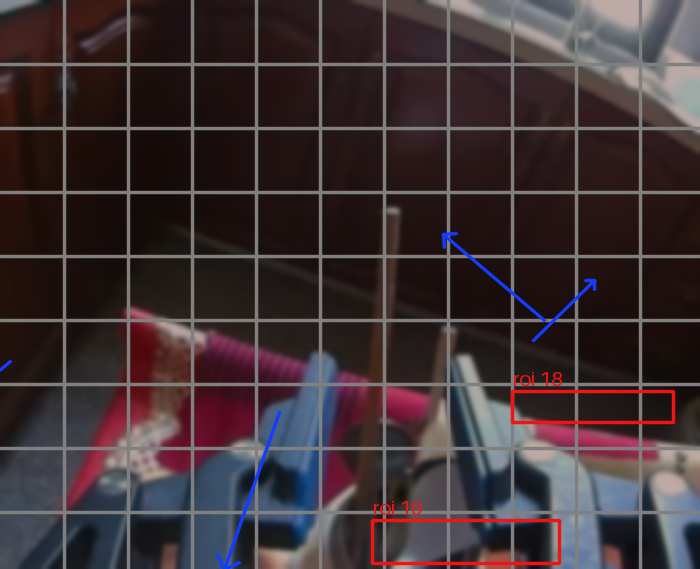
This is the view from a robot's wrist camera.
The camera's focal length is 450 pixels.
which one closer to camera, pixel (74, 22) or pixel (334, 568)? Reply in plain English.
pixel (334, 568)
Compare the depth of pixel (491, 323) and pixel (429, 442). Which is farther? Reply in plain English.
My answer is pixel (491, 323).
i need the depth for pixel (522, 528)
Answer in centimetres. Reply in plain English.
That's 7 cm.
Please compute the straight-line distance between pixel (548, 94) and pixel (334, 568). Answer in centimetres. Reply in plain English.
About 85 cm apart.
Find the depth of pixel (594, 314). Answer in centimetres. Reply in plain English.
Somewhere near 105 cm.
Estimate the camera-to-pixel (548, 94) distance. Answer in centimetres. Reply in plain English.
It's 75 cm away.
